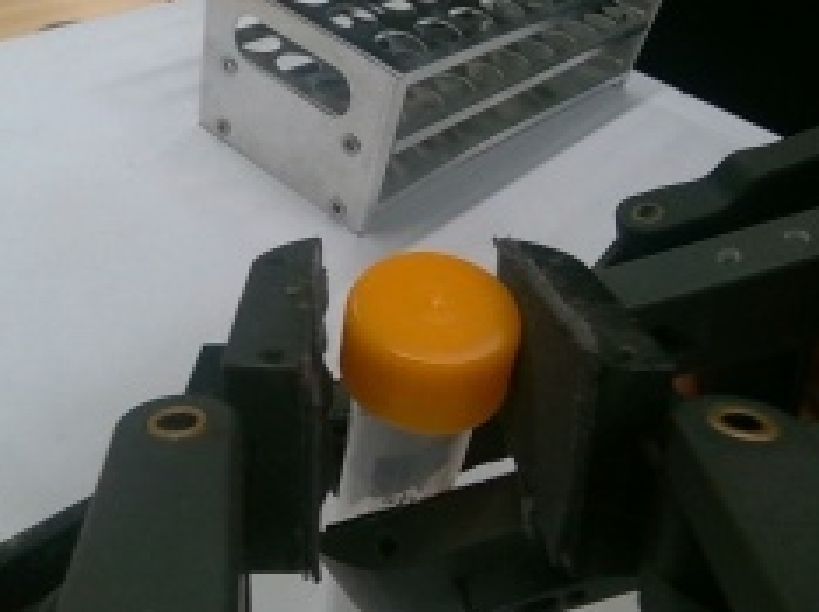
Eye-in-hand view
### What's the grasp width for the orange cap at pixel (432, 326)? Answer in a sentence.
I'd put it at 2.1 centimetres.

